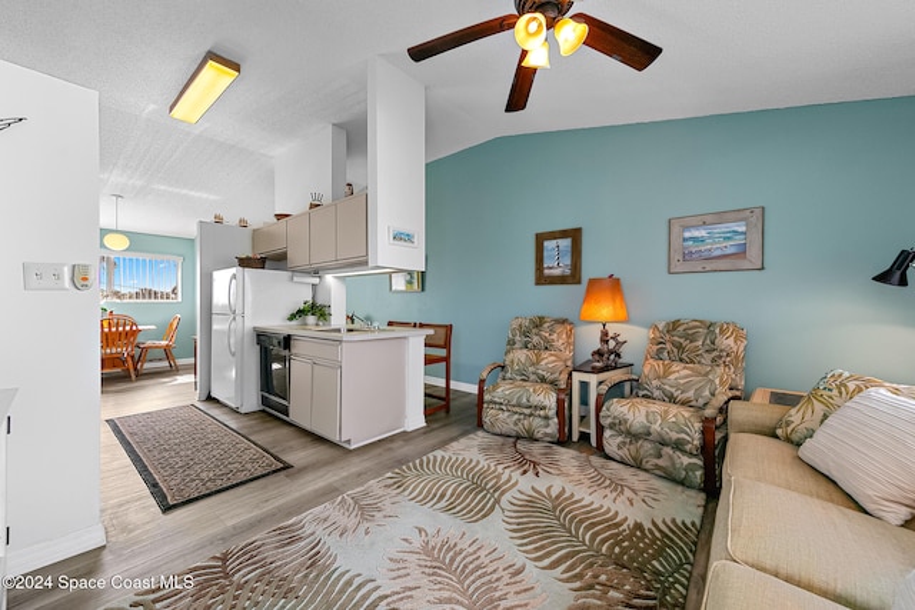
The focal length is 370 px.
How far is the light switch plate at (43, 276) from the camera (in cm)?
158.8
